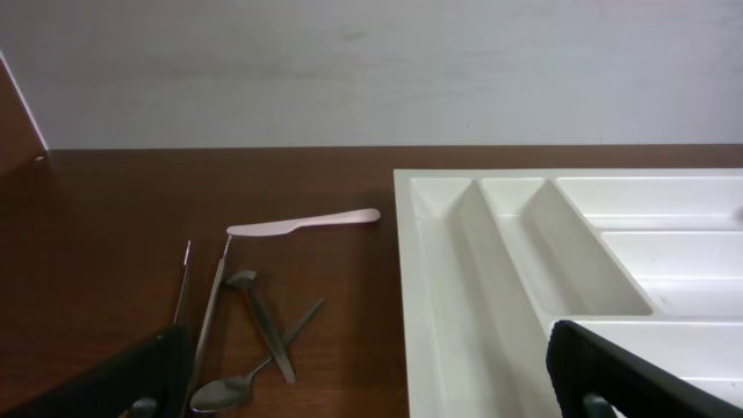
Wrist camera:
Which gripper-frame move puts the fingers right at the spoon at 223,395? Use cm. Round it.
10 cm left; 16 cm down; 11 cm forward
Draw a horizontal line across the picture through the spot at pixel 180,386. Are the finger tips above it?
Yes
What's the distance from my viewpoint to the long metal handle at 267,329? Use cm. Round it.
About 31 cm
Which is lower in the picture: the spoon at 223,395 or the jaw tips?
The spoon at 223,395
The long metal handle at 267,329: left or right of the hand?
Left
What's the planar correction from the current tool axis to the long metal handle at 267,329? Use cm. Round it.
9 cm left; 15 cm down
